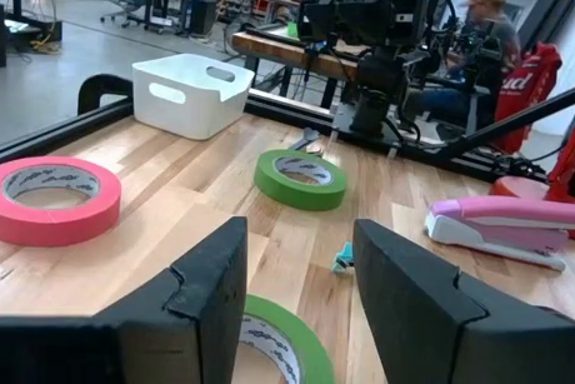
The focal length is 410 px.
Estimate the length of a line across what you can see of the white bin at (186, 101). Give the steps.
Actual span ≈ 19.2 cm
Edge pixels: (132, 79), (243, 110)
Span in the image = √((243 - 132)² + (110 - 79)²) = 115 px
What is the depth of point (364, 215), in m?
0.508
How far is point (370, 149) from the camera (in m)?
0.759
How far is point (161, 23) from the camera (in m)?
4.566
